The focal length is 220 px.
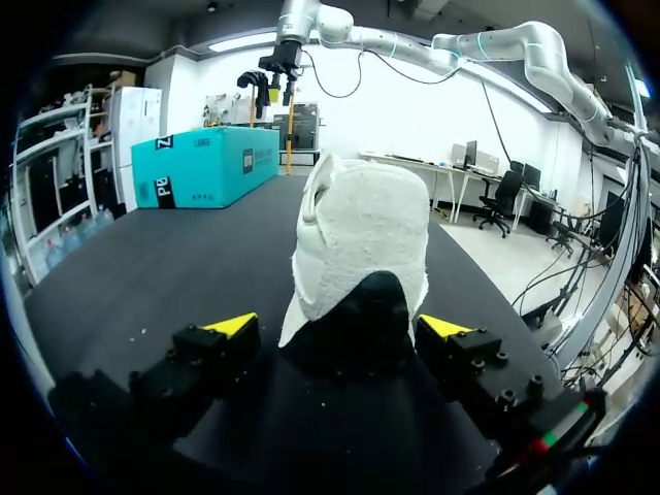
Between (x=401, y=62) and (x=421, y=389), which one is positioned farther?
(x=401, y=62)

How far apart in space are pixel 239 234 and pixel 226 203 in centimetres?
14.0

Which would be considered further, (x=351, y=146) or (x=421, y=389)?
(x=351, y=146)

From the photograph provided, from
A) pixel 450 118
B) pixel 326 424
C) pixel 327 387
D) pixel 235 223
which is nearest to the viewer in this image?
pixel 326 424

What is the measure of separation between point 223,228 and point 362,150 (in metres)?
2.987

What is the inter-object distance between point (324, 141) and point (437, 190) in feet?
6.322

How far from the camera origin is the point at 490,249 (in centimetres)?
207.7

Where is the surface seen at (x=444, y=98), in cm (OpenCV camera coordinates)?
(166.2, -217.7, 243.7)

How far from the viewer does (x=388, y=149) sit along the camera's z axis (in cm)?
289.6

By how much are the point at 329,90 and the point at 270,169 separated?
266.2 centimetres

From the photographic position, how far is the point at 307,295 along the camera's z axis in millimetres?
104

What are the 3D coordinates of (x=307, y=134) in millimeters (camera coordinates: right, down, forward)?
(-345, -1371, 2506)

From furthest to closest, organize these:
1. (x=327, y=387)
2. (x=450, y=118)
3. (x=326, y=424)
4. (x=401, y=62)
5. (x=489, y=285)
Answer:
(x=450, y=118)
(x=401, y=62)
(x=489, y=285)
(x=327, y=387)
(x=326, y=424)

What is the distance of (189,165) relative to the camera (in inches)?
12.99

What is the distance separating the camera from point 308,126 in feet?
8.067

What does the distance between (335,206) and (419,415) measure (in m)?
0.122

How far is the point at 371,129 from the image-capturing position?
2768mm

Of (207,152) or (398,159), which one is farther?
(398,159)

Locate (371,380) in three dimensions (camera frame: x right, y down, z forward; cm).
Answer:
(2.3, 8.4, 11.3)

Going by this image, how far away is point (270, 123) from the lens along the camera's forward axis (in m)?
2.416

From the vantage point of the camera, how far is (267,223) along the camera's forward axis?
32.1 centimetres

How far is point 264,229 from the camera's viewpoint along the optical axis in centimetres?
30.0

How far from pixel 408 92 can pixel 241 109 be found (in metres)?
2.398
